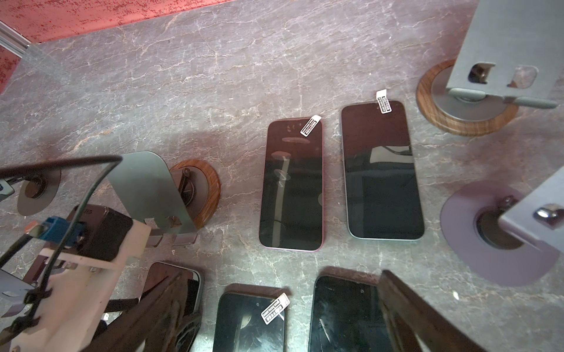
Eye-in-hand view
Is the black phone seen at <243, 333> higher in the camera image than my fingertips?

no

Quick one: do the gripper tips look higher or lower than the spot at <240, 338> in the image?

higher

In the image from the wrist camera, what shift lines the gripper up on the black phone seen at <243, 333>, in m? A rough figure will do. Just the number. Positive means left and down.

[0.03, 0.13]

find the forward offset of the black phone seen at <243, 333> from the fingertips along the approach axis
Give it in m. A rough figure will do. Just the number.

0.05

